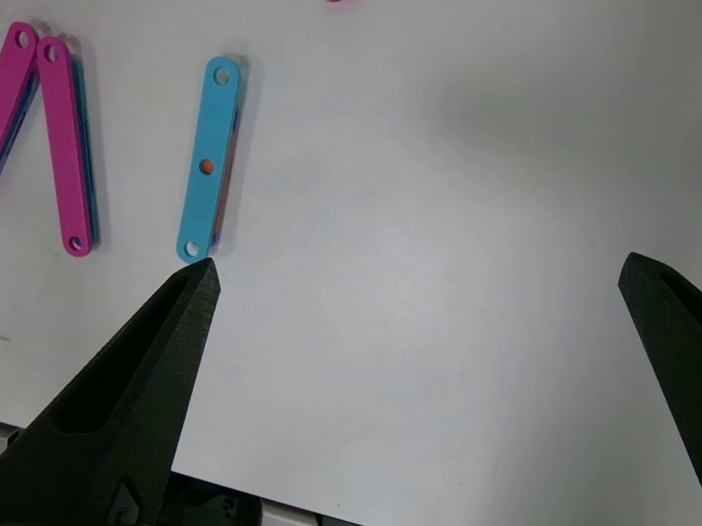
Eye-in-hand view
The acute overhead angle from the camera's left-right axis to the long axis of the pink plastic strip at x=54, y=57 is 90 deg.
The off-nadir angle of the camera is 19 deg.
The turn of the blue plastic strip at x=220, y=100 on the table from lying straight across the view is 75 deg.
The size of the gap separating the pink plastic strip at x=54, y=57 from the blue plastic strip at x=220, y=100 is 0.063 m.
